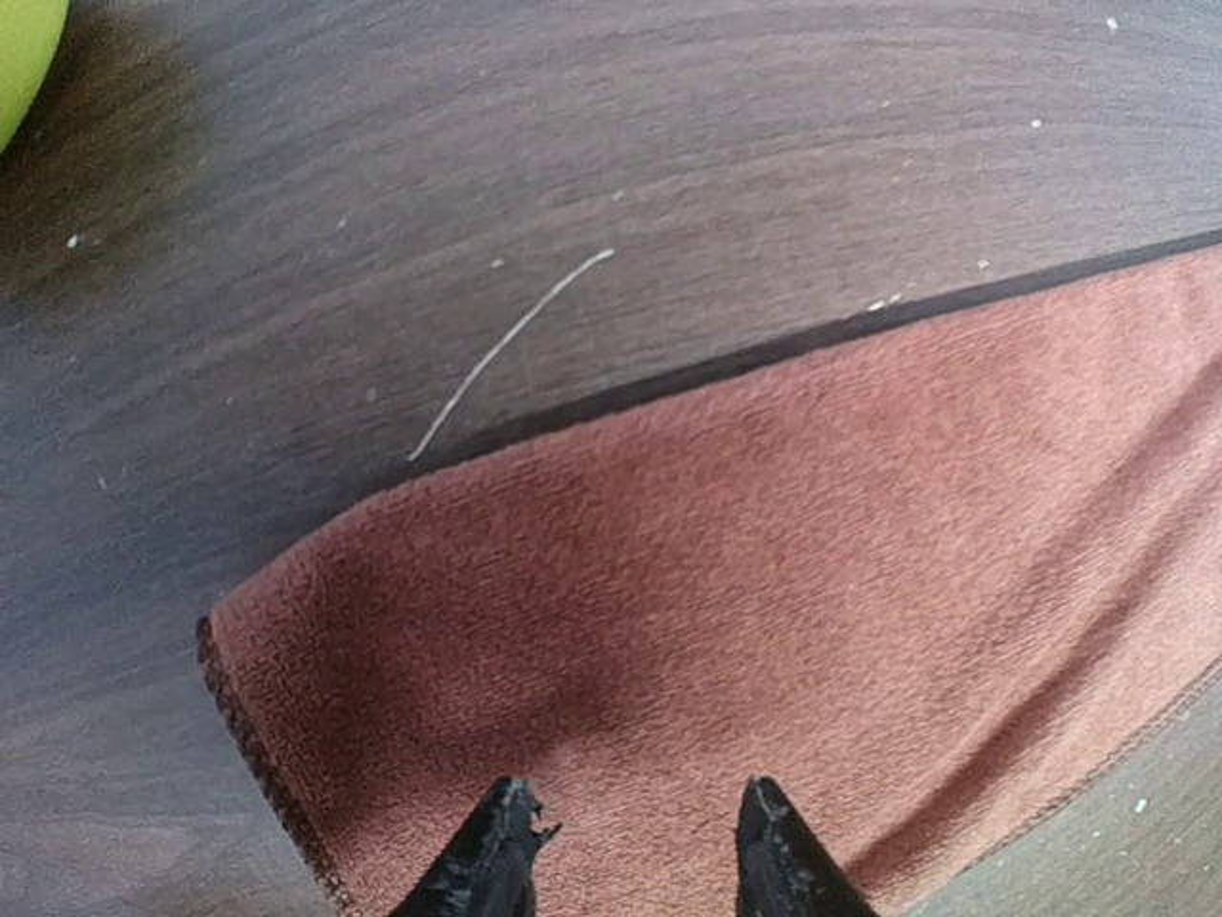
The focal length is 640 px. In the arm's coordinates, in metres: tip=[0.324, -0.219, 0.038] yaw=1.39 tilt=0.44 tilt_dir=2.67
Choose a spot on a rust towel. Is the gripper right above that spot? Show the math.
Rust towel: pixel (902, 572)
Where the gripper would land: (616, 750)
Gap right in the image ≈ 0.061 m
Gap up in the image ≈ 0.033 m
Image right, in the arm's axes = (cos(yaw), sin(yaw)) = (cos(1.39), sin(1.39)) = (0.180, 0.984)
Image up, in the arm's axes = (-sin(yaw), cos(yaw)) = (-0.984, 0.180)
Move = gap right × image right + gap up × image up = 0.061 × (0.180, 0.984) + 0.033 × (-0.984, 0.180) = (-0.021, 0.066) m
Goal = tip + move = (0.324, -0.219) + (-0.021, 0.066) = (0.303, -0.153) m
Length of the move = √((-0.021)² + 0.066²) = 0.069 m
Lined up (within 0.02 m)? 0.069 ≥ 0.02, so no
